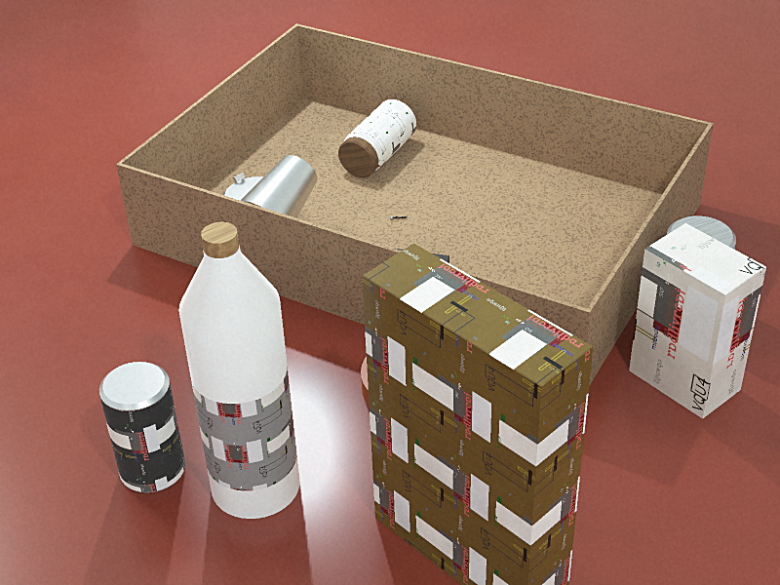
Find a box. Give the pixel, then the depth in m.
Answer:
[473, 422], 0.975 m

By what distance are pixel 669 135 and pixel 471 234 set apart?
275mm

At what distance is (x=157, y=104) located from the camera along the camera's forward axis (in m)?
1.799

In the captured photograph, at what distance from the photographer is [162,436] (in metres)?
1.173

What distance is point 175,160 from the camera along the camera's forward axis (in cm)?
155.5

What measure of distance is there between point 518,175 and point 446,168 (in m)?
0.097

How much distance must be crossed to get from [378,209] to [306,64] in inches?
11.91

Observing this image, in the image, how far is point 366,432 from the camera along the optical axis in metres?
1.271

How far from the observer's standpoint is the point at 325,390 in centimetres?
132.1

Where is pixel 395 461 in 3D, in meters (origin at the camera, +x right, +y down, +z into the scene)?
(0.005, 0.151, 1.099)

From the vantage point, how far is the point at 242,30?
1973 millimetres

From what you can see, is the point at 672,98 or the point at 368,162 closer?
the point at 368,162

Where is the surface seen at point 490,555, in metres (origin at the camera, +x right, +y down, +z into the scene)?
(0.087, 0.226, 1.053)

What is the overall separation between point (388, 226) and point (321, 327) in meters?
0.202

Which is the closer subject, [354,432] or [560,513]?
[560,513]

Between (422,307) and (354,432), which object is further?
(354,432)

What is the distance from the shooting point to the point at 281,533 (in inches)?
46.07

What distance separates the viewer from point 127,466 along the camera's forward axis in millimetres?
1191
